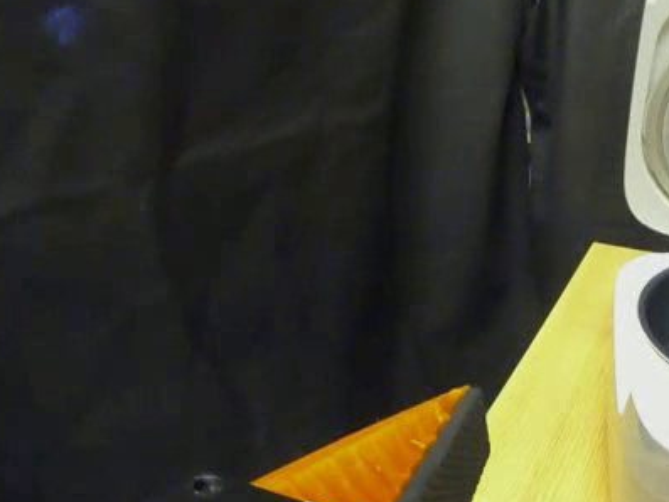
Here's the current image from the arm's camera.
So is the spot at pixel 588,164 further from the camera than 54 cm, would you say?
yes

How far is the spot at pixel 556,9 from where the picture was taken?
~65.1 cm

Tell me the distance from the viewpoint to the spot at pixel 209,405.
~57.2 cm

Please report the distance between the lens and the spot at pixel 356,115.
~59.6 cm

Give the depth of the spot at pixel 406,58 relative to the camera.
~62.2 cm

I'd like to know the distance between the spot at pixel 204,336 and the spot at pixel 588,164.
~58.7 cm

